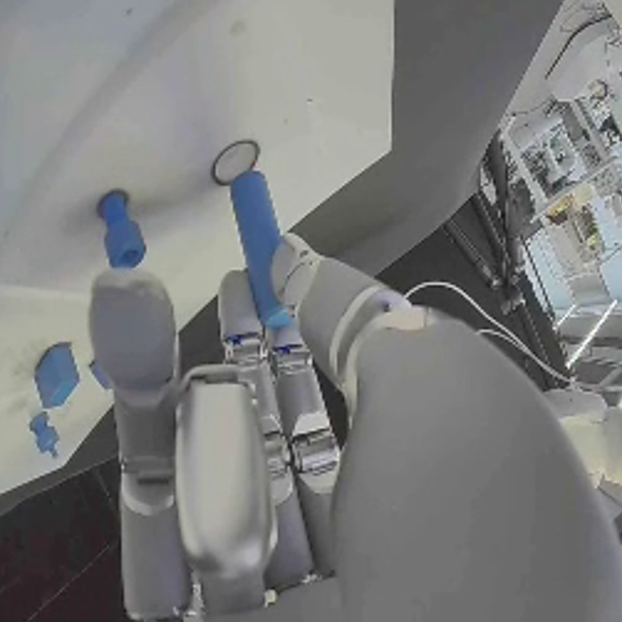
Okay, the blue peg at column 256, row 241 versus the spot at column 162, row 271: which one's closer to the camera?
The blue peg at column 256, row 241
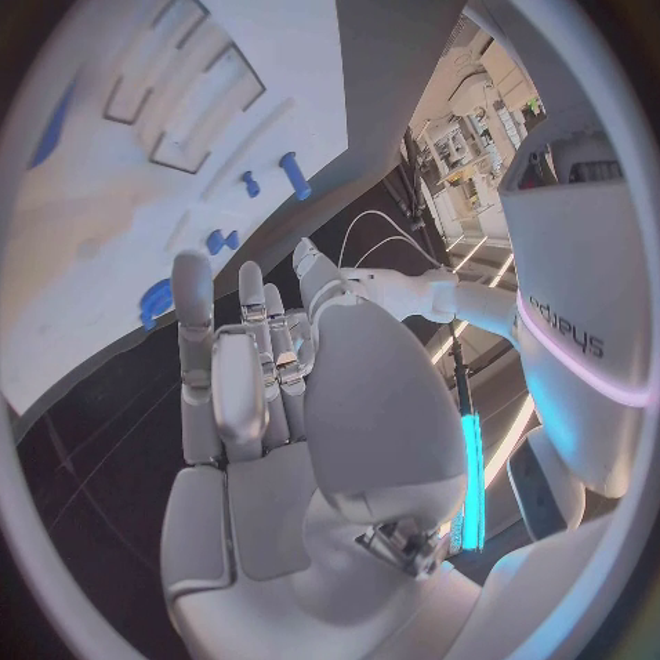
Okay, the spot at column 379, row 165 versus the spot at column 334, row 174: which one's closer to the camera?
The spot at column 334, row 174
